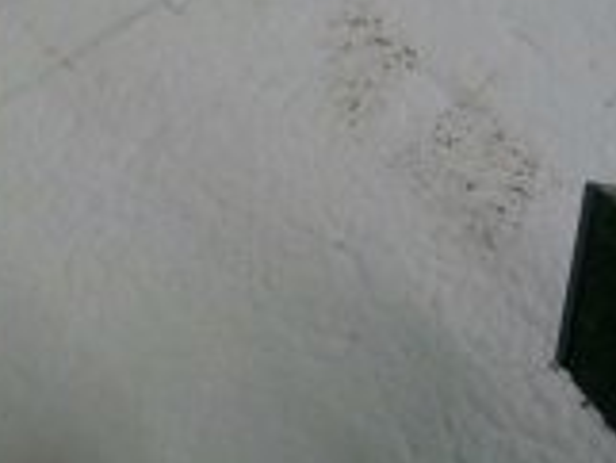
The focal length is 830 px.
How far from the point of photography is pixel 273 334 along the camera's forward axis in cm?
12.8

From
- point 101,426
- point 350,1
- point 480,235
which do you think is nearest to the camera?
point 101,426

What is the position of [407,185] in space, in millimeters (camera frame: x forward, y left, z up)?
(143, -16, 8)

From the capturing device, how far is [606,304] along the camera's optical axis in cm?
9.9

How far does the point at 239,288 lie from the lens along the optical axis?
0.13m

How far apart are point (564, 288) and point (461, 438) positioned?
0.097ft

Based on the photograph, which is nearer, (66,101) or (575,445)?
(575,445)

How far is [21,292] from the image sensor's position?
0.13 m

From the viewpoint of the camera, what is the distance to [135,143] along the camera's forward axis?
5.63 inches

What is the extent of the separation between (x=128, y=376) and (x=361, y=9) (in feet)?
0.27

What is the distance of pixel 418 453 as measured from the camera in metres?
0.12

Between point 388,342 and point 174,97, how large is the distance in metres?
0.06

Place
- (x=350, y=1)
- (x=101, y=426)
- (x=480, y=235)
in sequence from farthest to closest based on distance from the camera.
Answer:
(x=350, y=1)
(x=480, y=235)
(x=101, y=426)

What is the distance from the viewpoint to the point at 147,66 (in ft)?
0.50

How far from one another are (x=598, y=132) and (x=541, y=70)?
1.5cm

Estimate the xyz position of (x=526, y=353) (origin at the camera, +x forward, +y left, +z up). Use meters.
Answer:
(0.131, -0.031, -0.018)

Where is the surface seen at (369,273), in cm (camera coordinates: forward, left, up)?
(13.5, -0.9, -0.6)

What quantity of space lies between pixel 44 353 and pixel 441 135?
0.08m

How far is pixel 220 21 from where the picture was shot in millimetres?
158

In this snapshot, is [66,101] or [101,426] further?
[66,101]

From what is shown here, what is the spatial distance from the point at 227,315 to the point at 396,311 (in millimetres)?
25

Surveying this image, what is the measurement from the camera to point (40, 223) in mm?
134
